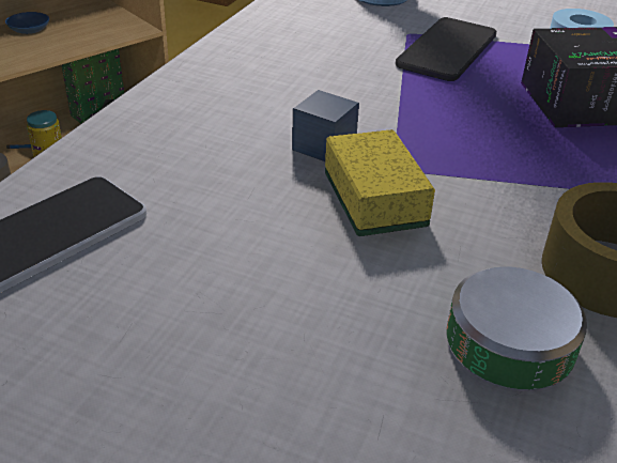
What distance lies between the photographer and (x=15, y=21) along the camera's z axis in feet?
6.73

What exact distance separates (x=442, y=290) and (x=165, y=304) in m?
0.20

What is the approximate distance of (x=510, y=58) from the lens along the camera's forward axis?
2.797 feet

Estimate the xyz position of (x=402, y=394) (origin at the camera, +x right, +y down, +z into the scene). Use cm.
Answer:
(5.8, 10.0, 46.6)

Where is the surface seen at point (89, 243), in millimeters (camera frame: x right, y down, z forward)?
(-163, 9, 564)

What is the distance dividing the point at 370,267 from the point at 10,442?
0.874 feet

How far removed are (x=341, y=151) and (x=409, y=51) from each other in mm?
273

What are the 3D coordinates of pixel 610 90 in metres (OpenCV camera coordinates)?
(0.286, -0.134, 0.711)

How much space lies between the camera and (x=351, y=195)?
586mm

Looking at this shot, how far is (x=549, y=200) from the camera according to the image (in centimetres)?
63.4

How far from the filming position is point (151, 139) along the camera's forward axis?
69.1 cm

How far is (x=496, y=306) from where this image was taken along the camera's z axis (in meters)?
0.48

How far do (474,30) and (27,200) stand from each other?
0.55 metres

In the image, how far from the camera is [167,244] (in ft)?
1.88

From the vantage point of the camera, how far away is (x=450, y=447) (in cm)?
43.6

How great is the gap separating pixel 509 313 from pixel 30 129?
5.921 ft

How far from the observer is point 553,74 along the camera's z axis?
0.72m
